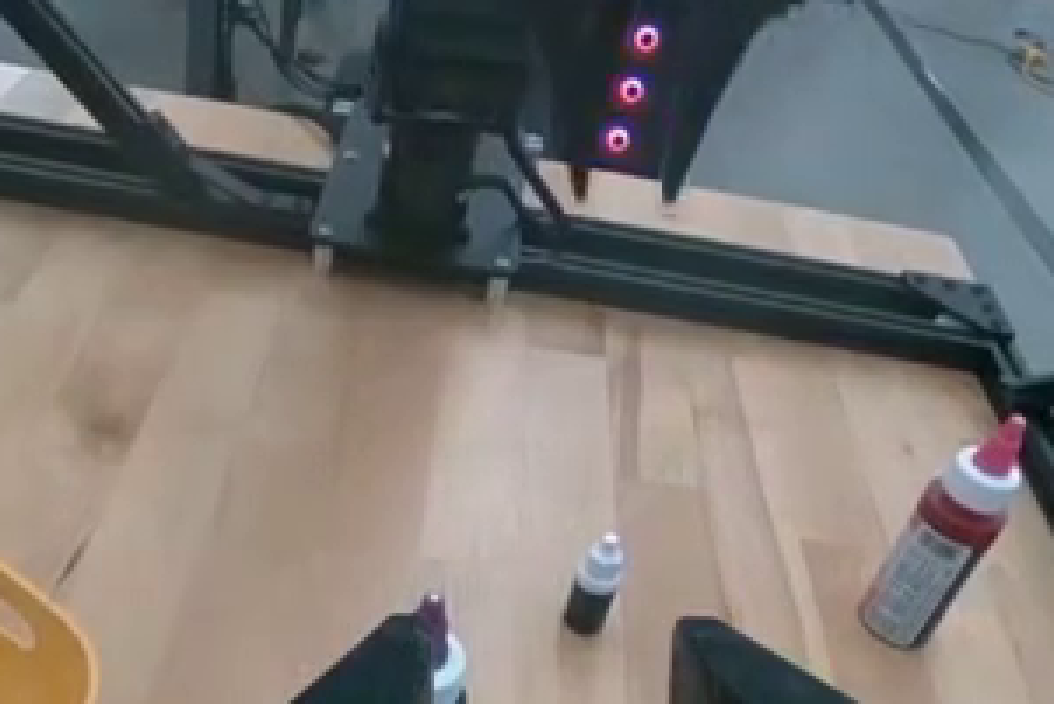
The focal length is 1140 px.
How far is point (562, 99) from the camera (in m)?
0.396
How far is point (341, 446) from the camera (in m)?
0.565
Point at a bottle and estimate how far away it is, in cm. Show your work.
Location: (954, 527)
Edges: (880, 634), (1022, 422)
Span in the image = sqrt((1022 - 880)^2 + (634 - 422)^2) = 255 px
Actual span ≈ 11.3 cm
Depth = focal length * actual span / span in the image = 1140 * 11.3 / 255 = 50.5 cm
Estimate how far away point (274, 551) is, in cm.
50.3
